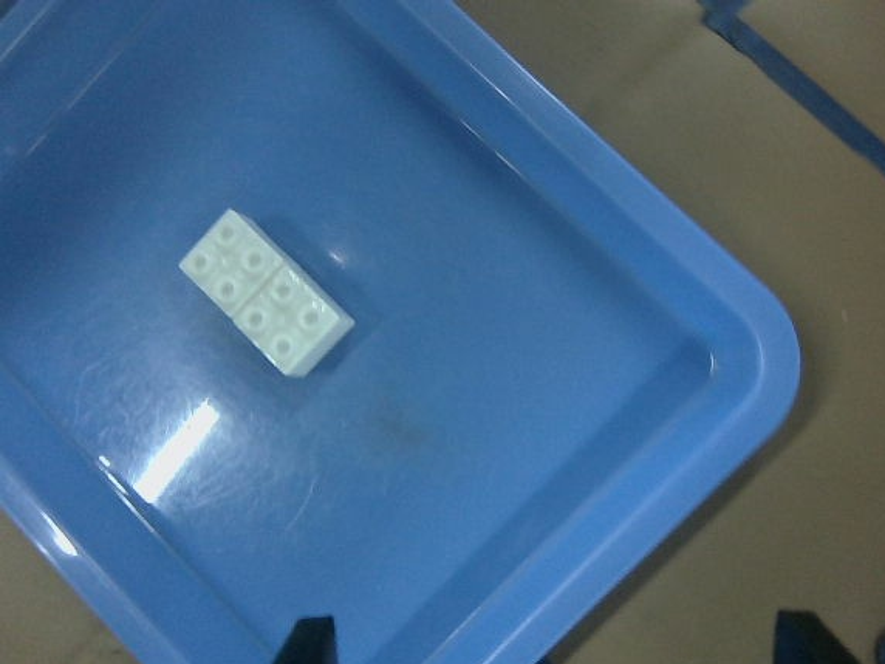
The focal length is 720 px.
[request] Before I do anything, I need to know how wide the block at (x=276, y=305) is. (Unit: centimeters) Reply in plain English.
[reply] In reality, the block at (x=276, y=305) is 3.3 centimeters wide.
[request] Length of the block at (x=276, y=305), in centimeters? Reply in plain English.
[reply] The physical length of the block at (x=276, y=305) comes to roughly 6.6 centimeters.
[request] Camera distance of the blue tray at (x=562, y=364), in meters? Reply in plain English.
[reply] The blue tray at (x=562, y=364) is at a depth of 0.287 meters.
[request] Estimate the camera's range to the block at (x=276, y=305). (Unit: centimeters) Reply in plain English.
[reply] The distance from the camera to the block at (x=276, y=305) is 28.0 centimeters.
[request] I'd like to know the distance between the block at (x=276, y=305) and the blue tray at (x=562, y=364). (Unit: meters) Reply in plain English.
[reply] Going straight from the block at (x=276, y=305) to the blue tray at (x=562, y=364) covers 0.115 meters.
